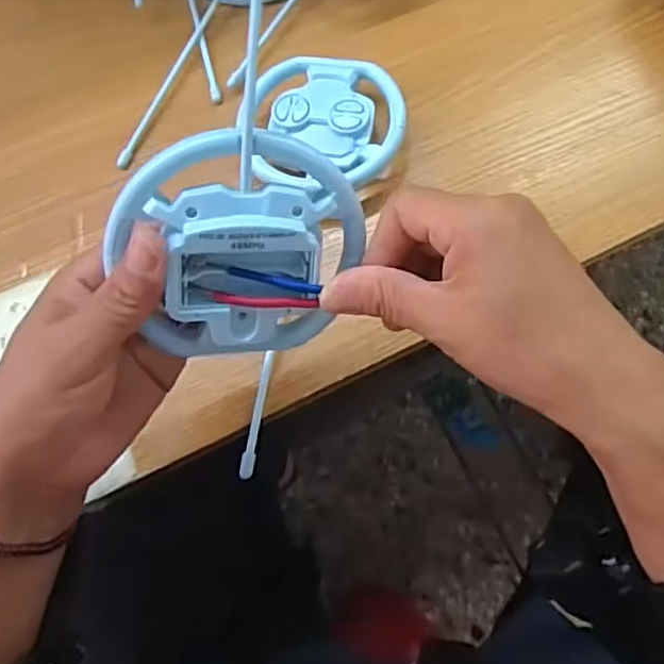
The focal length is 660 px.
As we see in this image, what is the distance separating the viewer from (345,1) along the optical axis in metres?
0.451

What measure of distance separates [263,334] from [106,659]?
42.7 cm

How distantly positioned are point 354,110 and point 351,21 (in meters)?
0.110

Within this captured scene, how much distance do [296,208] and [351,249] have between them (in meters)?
0.035

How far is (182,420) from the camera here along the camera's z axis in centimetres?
39.2

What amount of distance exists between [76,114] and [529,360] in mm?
387

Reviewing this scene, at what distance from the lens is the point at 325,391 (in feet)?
1.220

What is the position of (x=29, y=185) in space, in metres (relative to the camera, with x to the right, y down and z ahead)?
(-0.207, -0.105, 0.455)

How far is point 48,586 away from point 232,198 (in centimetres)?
17.9

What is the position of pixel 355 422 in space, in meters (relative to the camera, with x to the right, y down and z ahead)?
(0.045, 0.129, 1.153)

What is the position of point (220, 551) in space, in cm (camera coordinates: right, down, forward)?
(-9.1, 17.3, 64.0)

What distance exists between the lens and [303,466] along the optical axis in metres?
1.147

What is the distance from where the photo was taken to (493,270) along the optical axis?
0.235m

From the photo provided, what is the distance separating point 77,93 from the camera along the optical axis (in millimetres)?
477

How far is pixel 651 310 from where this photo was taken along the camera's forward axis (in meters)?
1.077

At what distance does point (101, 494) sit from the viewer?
0.376 meters

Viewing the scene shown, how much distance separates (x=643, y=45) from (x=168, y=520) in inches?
20.93

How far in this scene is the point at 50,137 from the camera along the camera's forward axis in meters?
0.465
